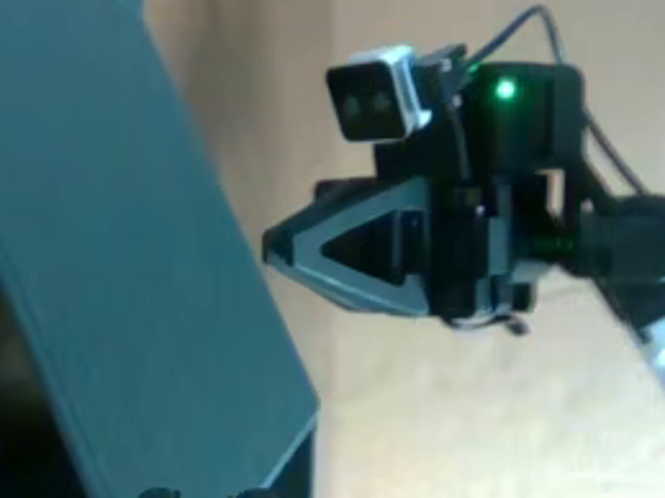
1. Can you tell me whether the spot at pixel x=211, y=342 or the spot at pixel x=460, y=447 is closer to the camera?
the spot at pixel x=211, y=342
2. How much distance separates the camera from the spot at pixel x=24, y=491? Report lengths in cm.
approximately 23.6 cm
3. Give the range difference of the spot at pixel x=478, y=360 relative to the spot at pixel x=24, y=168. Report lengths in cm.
approximately 84.0 cm
